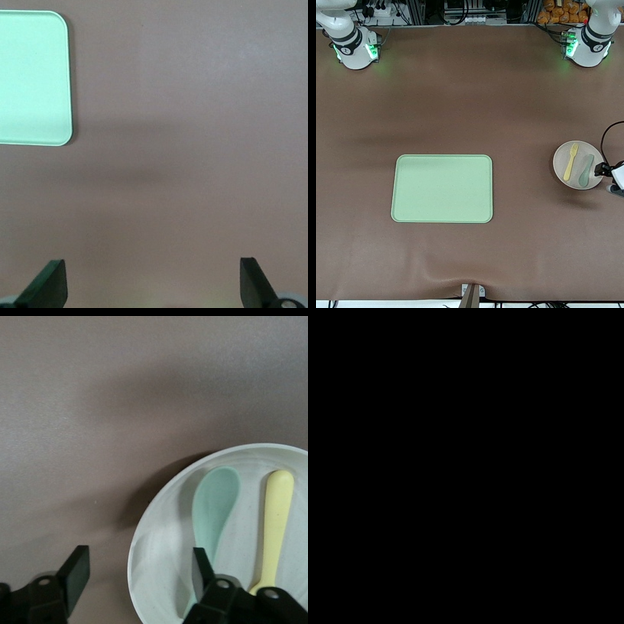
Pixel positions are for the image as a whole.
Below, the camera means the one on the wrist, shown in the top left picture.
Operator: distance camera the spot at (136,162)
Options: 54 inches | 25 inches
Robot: 25 inches
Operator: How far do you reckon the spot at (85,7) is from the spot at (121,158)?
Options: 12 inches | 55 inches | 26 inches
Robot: 12 inches
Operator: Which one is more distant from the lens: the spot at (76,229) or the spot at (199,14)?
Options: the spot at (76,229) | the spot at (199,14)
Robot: the spot at (76,229)
